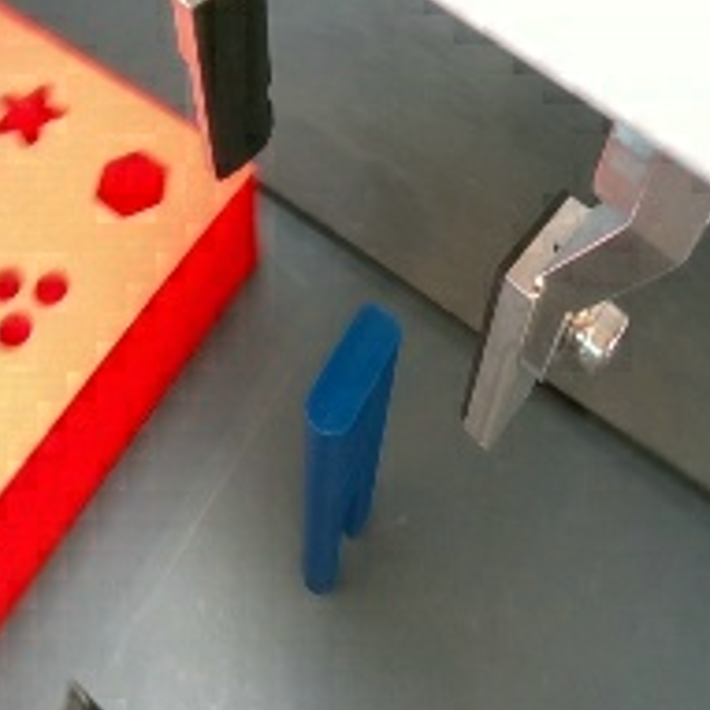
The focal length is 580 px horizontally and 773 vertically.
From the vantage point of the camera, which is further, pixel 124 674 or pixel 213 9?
pixel 124 674

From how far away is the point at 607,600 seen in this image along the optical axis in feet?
0.834

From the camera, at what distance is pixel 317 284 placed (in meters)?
0.319

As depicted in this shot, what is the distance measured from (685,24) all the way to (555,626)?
0.219 m

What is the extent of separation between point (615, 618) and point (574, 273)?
18.7 centimetres

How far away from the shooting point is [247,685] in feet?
0.736

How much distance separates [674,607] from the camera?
10.07 inches

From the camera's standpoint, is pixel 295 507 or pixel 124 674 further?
pixel 295 507

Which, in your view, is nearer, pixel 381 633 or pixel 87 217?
pixel 381 633

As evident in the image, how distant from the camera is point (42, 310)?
9.24 inches

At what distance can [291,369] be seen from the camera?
0.960ft

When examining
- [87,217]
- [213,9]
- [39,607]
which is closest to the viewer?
[213,9]

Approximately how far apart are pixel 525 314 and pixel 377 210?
0.688ft

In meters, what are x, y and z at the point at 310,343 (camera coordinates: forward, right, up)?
(0.301, -0.023, 0.004)

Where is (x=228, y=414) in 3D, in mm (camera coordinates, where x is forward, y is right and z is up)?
(278, -61, -22)

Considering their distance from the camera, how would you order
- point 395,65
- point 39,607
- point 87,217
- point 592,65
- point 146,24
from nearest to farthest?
1. point 592,65
2. point 39,607
3. point 87,217
4. point 395,65
5. point 146,24

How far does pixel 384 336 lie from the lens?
18.1cm

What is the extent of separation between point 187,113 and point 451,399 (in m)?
0.209

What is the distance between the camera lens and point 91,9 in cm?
37.3

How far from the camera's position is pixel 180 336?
275mm

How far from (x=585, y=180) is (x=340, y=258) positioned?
12.9 cm

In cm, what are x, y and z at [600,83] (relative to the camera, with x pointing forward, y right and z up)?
(7.4, 3.1, 2.5)

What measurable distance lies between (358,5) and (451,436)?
17.7 centimetres
